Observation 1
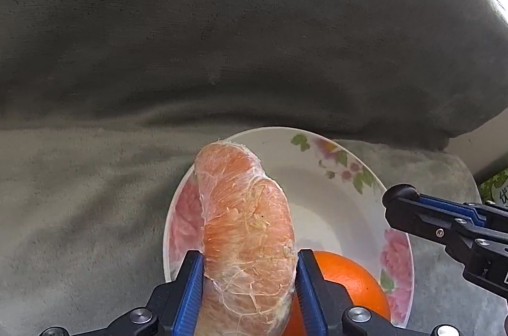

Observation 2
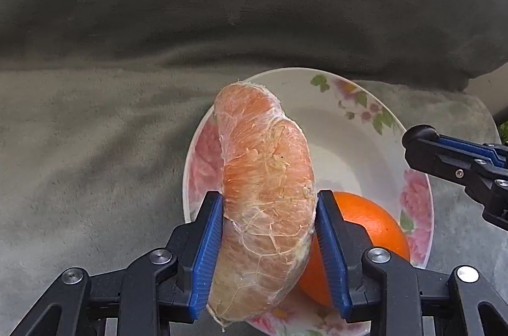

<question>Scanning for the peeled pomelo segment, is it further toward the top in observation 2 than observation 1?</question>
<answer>yes</answer>
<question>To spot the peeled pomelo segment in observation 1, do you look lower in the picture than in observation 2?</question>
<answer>yes</answer>
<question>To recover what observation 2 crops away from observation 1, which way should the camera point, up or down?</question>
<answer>up</answer>
